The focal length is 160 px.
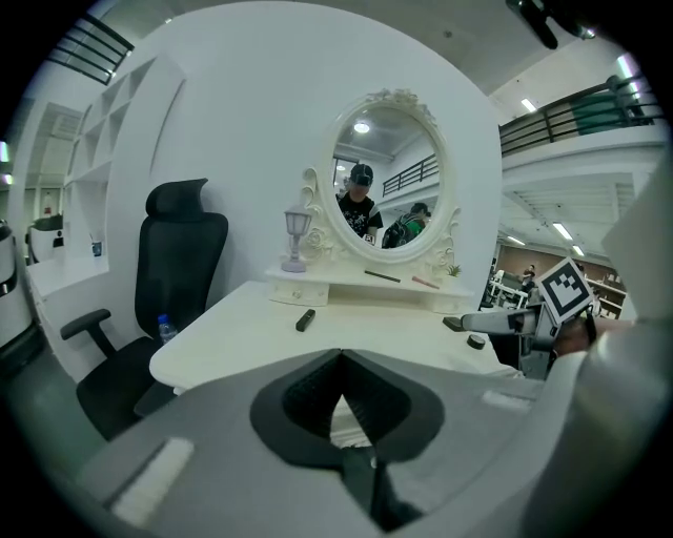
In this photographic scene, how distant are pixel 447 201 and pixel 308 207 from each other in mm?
545

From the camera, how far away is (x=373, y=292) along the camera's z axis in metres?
0.577

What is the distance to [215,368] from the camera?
0.614 ft

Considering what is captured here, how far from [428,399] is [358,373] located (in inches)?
1.79

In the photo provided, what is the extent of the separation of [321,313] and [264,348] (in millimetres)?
185

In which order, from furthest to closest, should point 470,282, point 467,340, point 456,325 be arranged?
point 470,282 → point 456,325 → point 467,340

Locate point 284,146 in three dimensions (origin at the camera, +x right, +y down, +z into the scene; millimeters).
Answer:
(-203, -479, 500)

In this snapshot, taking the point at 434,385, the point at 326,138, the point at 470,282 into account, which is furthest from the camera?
the point at 470,282

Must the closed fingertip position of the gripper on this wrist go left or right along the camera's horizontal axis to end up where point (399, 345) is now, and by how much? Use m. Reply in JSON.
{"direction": "right", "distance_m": 0.129}

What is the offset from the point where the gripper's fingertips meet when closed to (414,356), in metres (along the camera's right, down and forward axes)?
(0.152, 0.124, 0.177)

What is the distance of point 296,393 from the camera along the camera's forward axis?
0.200ft

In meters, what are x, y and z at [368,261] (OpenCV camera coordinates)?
(0.111, -0.036, 0.559)

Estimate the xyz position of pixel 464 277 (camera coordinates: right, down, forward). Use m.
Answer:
(0.592, 0.031, 0.626)

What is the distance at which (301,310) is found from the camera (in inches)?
16.39

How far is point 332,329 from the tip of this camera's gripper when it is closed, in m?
0.258

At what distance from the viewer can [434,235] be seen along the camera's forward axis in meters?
0.551

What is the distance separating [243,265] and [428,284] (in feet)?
2.371

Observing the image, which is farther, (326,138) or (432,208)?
(432,208)

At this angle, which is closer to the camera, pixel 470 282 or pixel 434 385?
pixel 434 385

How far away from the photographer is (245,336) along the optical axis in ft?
0.905

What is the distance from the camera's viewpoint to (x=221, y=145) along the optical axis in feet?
1.550

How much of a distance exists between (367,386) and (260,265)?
63.8 cm

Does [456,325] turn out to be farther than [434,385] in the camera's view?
Yes

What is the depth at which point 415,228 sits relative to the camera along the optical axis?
57.4cm

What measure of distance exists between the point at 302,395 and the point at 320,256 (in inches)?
19.24

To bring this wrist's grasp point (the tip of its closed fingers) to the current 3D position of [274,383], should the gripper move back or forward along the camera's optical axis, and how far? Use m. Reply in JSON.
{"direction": "back", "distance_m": 0.048}

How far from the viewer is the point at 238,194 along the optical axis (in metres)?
0.538
